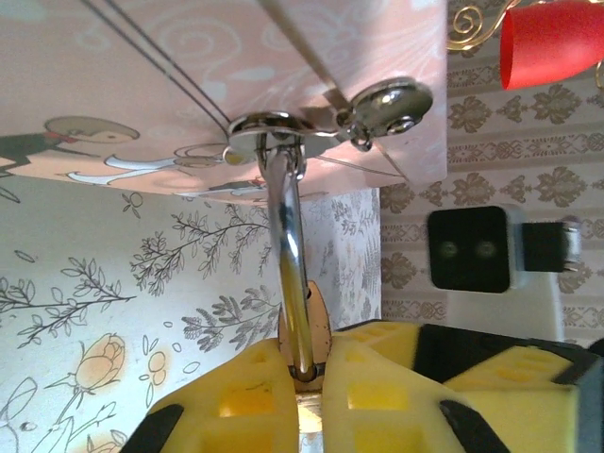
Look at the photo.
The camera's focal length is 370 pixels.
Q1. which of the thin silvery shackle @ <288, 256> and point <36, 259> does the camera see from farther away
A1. Point <36, 259>

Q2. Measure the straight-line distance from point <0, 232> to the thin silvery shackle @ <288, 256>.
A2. Approximately 7.8 cm

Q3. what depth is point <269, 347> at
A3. Approximately 8.6 cm

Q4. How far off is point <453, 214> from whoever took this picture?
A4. Approximately 18.2 cm

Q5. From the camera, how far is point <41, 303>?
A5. Approximately 10.4 cm

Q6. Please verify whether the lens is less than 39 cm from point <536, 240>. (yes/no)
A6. Yes

